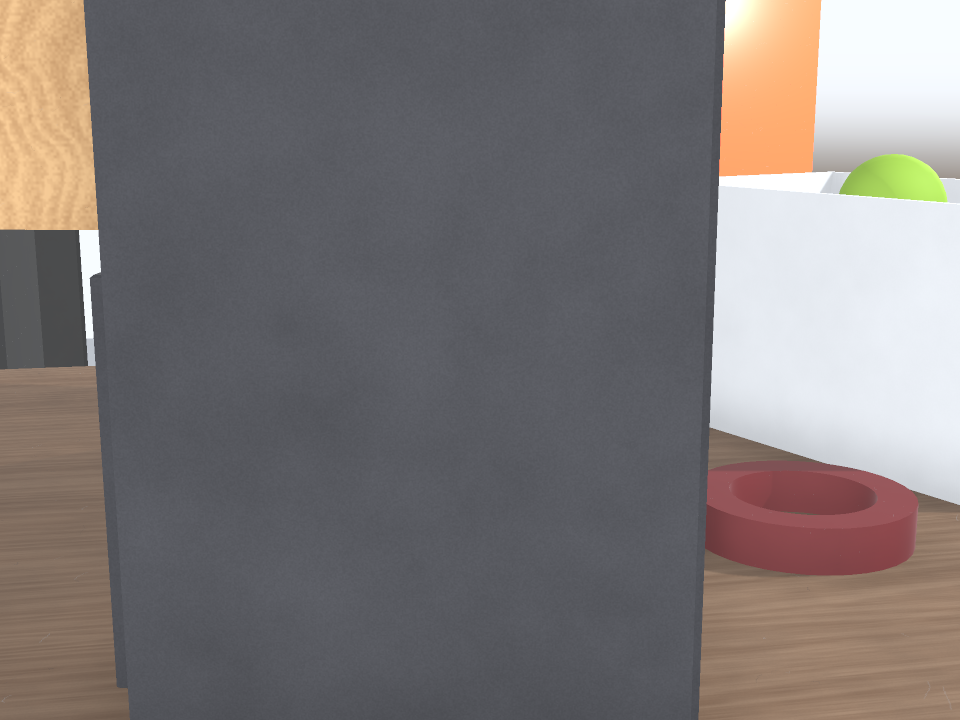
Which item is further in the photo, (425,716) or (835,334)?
(835,334)

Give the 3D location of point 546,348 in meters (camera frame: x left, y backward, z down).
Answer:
(-0.021, -0.398, -0.004)

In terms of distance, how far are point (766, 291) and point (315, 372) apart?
478 millimetres

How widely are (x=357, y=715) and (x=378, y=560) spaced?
0.058 metres

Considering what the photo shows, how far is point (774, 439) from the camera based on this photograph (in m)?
0.822

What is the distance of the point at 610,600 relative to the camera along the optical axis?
41.5 cm

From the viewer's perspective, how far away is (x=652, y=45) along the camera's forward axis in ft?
1.237

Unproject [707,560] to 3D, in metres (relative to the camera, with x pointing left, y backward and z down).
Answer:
(-0.114, -0.620, 0.101)

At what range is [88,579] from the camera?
596mm

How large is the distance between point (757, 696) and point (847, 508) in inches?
8.85

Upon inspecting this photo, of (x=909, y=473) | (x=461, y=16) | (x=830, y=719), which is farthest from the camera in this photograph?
(x=909, y=473)

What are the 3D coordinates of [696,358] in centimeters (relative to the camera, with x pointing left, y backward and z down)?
(-7.0, -39.6, 0.0)

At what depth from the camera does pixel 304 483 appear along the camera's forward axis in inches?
16.23

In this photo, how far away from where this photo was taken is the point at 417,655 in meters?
0.423

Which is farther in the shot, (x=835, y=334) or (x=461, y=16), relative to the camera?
(x=835, y=334)

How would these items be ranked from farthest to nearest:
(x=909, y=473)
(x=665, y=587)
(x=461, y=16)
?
(x=909, y=473) → (x=665, y=587) → (x=461, y=16)

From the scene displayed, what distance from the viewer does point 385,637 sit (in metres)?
0.422

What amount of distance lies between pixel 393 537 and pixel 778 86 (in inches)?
90.01

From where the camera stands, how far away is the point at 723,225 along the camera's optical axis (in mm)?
840

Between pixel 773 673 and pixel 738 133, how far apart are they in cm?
215.2

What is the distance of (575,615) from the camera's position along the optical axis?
0.416 m

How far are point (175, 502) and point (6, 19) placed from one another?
0.170 meters
